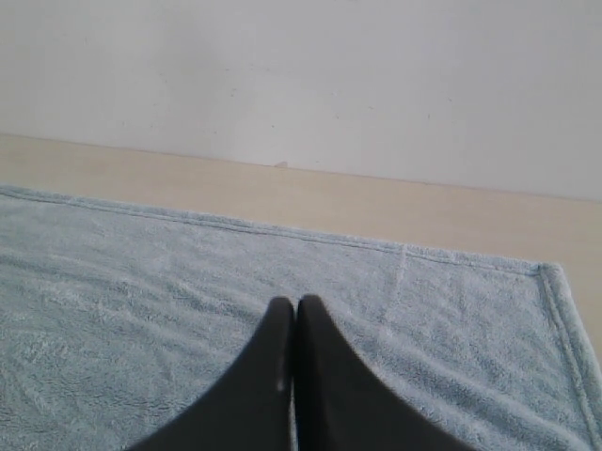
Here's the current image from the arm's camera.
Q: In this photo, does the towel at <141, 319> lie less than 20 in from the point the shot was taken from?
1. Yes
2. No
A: 1.
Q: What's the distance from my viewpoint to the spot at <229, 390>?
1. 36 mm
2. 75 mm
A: 2.
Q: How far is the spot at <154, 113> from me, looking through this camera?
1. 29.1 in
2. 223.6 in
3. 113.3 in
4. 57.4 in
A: 1.
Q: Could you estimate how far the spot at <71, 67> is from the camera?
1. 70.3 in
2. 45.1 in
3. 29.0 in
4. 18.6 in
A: 3.
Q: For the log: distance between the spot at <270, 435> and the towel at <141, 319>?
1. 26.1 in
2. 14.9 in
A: 2.
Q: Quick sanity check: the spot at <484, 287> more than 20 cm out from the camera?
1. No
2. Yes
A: 2.
